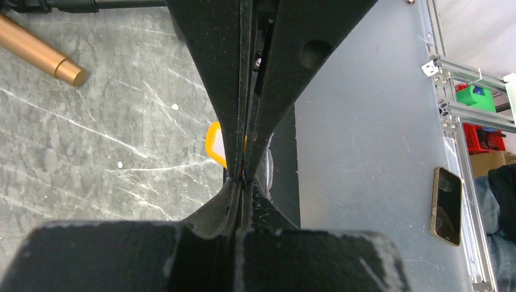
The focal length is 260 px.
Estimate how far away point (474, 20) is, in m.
1.074
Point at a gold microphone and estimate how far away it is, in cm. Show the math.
Location: (20, 42)
Edges: (31, 64), (45, 43)
Apparent size = sqrt((45 - 31)^2 + (64 - 43)^2) = 25 px
Physical size ≈ 2.9 cm
Distance from the camera = focal length * physical size / apparent size = 260 * 2.9 / 25 = 30.2 cm
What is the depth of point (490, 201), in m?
0.764
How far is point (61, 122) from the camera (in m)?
0.315
